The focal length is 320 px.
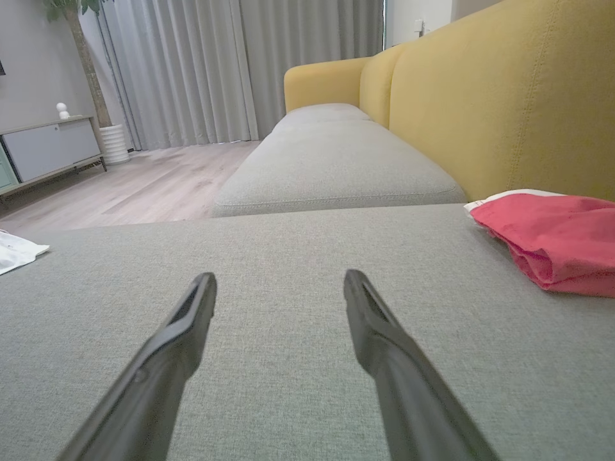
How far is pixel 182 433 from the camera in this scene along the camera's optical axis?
177mm

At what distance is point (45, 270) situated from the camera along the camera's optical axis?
1.155ft

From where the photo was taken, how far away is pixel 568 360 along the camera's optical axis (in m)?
0.218

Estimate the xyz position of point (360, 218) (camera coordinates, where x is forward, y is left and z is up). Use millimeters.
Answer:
(439, -71, 15)

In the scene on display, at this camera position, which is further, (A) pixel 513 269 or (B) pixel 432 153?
(B) pixel 432 153

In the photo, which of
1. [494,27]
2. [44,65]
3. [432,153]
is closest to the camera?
[494,27]

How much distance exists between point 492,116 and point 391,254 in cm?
45.3

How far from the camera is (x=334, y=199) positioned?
26.76 inches

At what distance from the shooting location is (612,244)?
0.274 meters

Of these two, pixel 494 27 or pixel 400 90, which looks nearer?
pixel 494 27

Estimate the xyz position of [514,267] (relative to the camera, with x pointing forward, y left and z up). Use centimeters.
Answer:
(31.8, -19.8, -3.6)

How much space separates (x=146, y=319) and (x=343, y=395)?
177 millimetres

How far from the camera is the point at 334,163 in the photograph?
0.830m

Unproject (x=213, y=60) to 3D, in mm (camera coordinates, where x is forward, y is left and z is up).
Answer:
(3381, 994, 1795)

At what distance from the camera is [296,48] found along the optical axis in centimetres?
335.5

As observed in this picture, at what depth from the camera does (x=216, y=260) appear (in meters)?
0.342

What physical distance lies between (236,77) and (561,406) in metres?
3.797

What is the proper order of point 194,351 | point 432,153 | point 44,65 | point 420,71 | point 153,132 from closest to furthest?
point 194,351 → point 432,153 → point 420,71 → point 44,65 → point 153,132

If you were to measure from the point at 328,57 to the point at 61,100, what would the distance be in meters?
2.594

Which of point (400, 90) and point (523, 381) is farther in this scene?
point (400, 90)

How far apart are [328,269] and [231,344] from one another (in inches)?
4.96

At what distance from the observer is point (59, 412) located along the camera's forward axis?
18.6cm

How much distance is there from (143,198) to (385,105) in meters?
1.492
